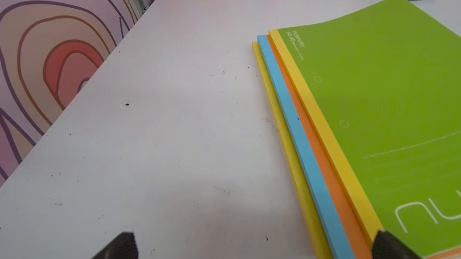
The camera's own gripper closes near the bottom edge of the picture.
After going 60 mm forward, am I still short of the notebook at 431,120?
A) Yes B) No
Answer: A
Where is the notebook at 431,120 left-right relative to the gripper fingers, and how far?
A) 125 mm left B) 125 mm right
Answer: B
